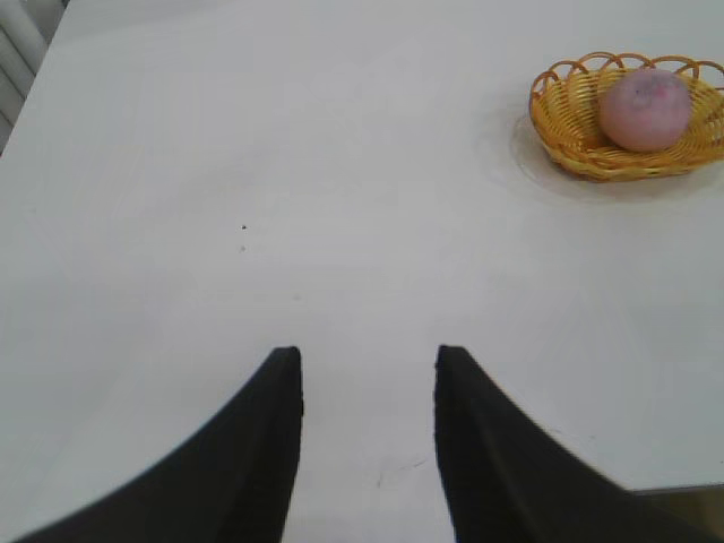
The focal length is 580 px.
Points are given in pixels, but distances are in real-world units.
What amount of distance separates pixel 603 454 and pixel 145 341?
0.921ft

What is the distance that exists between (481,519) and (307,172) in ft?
1.242

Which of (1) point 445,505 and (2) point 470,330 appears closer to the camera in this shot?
(1) point 445,505

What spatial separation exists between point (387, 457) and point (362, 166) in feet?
0.732

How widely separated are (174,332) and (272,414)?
11.56 inches

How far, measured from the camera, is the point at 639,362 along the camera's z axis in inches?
14.20

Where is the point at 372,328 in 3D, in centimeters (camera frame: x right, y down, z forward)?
(0.2, 4.6, 37.4)

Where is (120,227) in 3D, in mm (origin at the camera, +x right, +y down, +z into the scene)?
(-178, -20, 421)

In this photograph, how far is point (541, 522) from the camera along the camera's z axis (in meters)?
0.066

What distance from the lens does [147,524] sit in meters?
0.063

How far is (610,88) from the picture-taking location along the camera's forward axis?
0.446m

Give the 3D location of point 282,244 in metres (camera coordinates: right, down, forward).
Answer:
(-0.061, -0.008, 0.412)

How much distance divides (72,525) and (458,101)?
47.8cm

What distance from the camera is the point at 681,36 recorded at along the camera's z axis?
0.551 metres

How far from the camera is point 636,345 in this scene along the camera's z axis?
0.367 meters

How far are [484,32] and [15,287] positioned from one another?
1.465ft

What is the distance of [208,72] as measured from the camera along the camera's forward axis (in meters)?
0.520

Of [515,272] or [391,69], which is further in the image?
[391,69]

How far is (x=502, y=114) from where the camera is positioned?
490 mm

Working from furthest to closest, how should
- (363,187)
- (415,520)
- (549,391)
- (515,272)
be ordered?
(363,187), (515,272), (549,391), (415,520)

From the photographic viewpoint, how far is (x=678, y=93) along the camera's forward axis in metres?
0.415

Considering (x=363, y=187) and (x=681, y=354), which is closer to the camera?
(x=681, y=354)

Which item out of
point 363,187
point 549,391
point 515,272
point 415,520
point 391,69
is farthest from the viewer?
point 391,69
